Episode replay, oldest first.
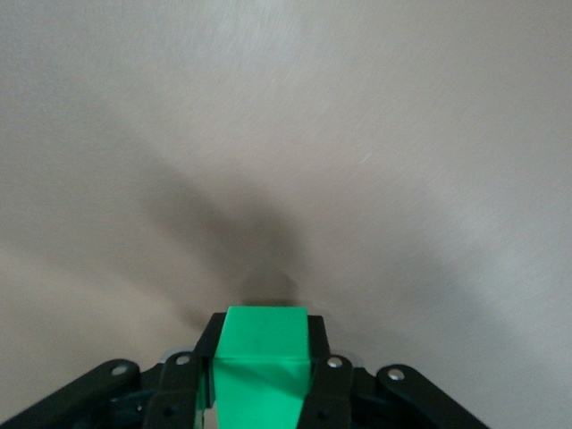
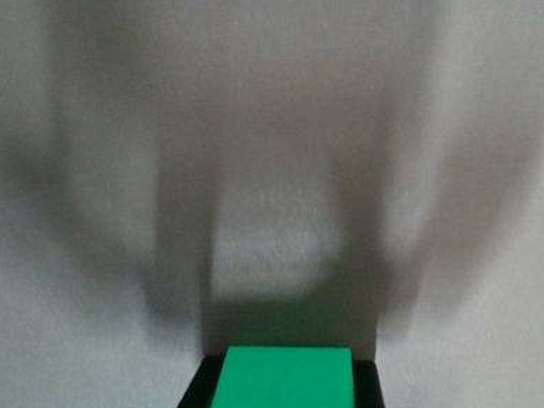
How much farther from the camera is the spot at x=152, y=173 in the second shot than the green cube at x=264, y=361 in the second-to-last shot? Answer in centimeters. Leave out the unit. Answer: 2.1
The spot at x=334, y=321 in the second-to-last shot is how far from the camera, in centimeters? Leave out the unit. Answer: 16.0
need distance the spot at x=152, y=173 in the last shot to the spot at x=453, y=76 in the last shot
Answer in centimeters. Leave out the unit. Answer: 7.5
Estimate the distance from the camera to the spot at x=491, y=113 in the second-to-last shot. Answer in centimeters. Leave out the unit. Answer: 13.2
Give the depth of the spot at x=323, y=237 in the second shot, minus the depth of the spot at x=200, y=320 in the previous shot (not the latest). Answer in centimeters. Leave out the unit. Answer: -2.4
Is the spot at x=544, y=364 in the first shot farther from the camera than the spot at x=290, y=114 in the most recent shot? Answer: Yes.
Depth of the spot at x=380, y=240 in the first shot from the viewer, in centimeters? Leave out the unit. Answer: 14.8
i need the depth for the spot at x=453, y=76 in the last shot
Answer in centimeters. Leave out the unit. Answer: 12.1
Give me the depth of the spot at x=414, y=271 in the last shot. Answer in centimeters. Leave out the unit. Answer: 14.1
